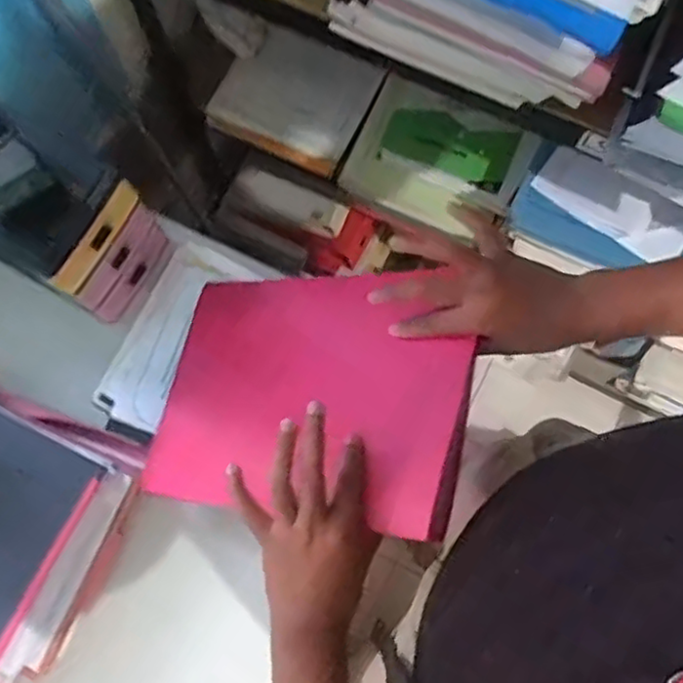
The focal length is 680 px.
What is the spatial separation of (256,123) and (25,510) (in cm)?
65.0

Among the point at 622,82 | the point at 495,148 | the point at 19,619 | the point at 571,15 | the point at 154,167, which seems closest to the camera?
the point at 571,15

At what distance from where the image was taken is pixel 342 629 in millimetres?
495

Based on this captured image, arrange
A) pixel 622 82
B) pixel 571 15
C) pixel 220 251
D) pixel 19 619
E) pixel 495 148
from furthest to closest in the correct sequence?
pixel 495 148, pixel 220 251, pixel 19 619, pixel 622 82, pixel 571 15

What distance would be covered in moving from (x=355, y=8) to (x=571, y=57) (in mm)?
209

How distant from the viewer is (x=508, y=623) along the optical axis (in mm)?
366

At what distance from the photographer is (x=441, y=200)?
102.3cm

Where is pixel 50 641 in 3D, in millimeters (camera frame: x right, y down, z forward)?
(-304, 313, 714)

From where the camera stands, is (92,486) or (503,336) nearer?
(503,336)

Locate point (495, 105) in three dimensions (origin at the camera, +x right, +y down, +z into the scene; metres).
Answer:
(0.162, -0.248, 0.721)

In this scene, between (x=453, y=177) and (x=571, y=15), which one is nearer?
(x=571, y=15)

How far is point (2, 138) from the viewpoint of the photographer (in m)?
0.614

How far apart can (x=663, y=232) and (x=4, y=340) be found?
2.821 ft

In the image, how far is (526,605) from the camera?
1.218 feet

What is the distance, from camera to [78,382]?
3.013ft

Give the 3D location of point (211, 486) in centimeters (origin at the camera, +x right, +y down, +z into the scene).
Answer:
(-12.7, 14.1, 66.7)

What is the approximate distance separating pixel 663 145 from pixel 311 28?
1.319ft

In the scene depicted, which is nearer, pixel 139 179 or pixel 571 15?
pixel 571 15

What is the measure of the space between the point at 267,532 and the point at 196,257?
15.44 inches

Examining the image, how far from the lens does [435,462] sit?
54.5 centimetres

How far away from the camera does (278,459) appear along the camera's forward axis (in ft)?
1.770

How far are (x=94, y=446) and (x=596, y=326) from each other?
0.550m

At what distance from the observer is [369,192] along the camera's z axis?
1.036 meters
